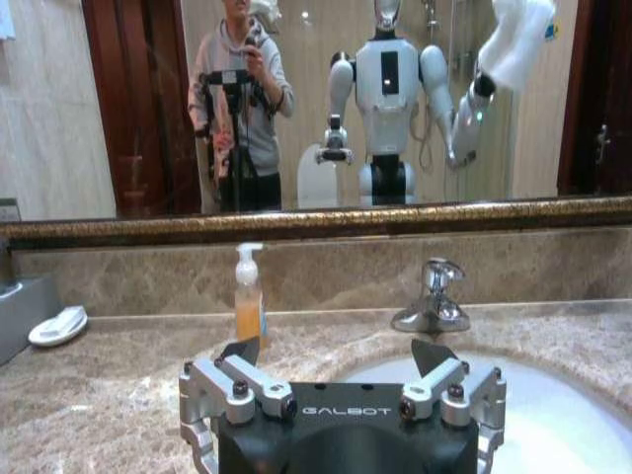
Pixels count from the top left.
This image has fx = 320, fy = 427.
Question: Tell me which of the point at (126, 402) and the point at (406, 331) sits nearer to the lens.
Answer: point at (126, 402)

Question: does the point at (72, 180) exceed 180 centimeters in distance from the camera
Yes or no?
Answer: No.

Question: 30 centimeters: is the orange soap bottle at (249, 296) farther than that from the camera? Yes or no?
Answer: Yes.

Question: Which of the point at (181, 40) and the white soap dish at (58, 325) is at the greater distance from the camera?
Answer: point at (181, 40)

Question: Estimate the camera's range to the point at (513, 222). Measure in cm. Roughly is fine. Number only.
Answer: 56

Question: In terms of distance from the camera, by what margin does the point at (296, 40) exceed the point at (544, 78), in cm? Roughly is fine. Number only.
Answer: 79

